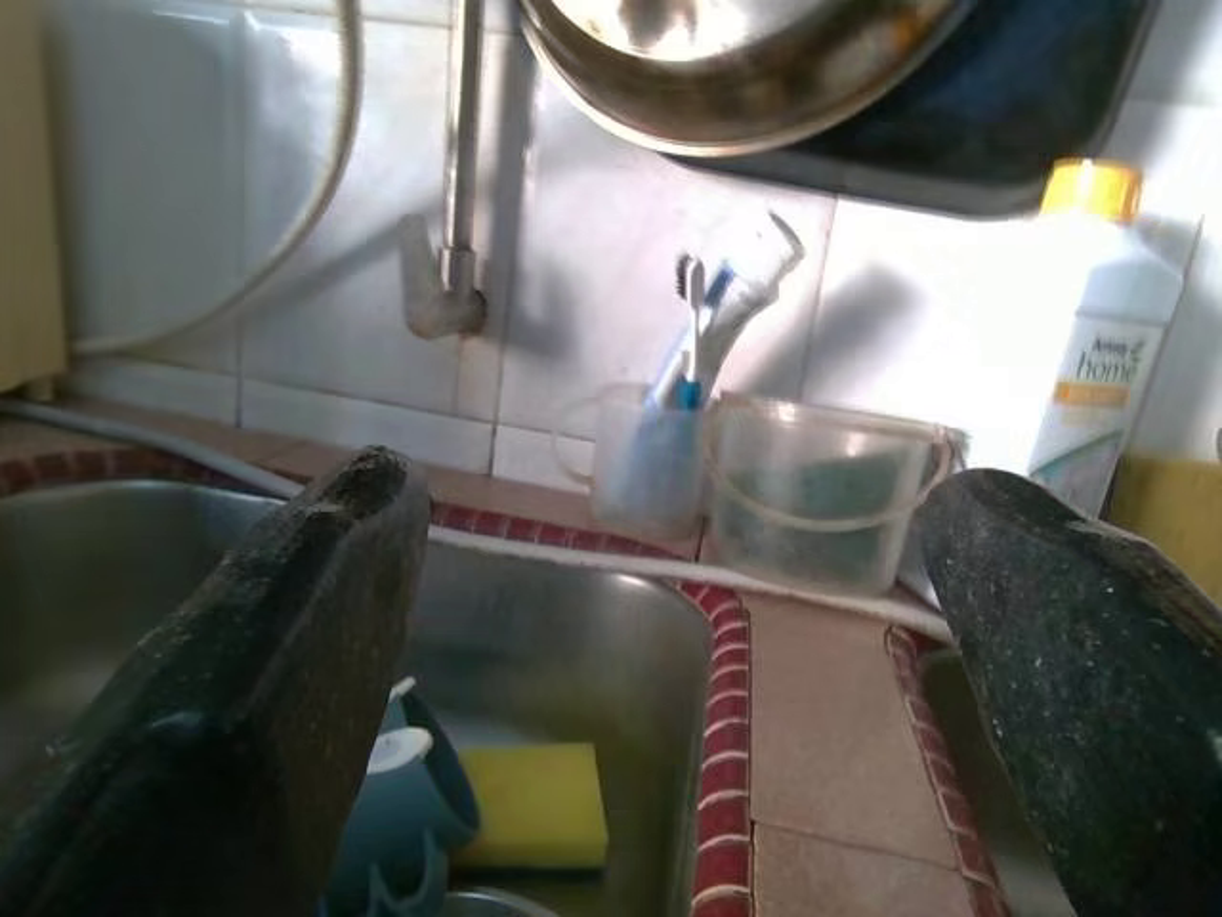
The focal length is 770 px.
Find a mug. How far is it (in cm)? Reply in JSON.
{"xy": [413, 810], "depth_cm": 33.5}
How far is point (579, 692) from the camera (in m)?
0.440
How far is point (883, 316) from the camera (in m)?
0.457
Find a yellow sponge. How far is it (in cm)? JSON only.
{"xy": [537, 791], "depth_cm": 41.9}
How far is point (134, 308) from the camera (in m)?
0.538
